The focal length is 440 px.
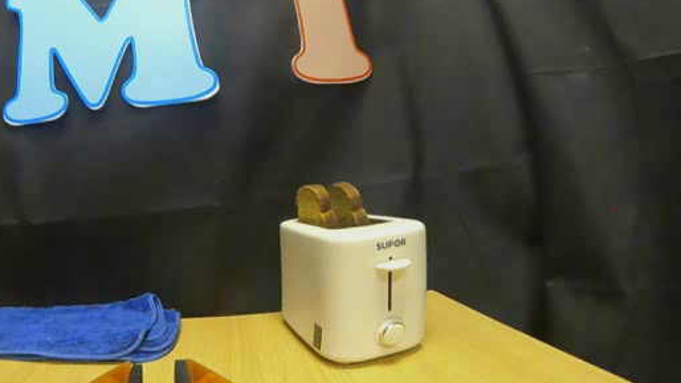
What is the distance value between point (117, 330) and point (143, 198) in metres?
0.227

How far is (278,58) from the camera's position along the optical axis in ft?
2.166

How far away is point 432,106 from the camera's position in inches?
29.62

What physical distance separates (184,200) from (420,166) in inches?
16.13

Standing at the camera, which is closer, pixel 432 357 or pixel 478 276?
pixel 432 357

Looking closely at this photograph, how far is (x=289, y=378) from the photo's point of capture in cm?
41.1

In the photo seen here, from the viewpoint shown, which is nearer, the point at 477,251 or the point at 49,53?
the point at 49,53

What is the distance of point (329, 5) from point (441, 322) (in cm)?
60.4

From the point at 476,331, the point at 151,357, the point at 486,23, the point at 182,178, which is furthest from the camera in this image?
the point at 486,23

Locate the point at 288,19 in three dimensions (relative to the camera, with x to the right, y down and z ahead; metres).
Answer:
(-0.067, -0.329, 0.674)

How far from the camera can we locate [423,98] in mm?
754

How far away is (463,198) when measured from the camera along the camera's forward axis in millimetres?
741

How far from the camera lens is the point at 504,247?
2.329ft

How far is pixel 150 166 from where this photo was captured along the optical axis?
575 millimetres

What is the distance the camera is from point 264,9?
2.161 ft

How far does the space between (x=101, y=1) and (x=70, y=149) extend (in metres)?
0.299

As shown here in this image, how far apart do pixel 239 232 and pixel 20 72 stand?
45.9 cm

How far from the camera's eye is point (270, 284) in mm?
644

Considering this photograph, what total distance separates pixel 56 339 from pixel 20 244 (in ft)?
0.684

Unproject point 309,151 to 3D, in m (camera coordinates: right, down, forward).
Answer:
(-0.048, -0.070, 0.675)

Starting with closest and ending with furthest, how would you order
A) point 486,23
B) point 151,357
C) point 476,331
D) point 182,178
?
point 151,357
point 476,331
point 182,178
point 486,23

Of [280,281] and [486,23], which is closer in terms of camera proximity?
[280,281]

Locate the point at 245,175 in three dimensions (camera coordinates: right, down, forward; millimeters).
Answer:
(-143, -27, 631)
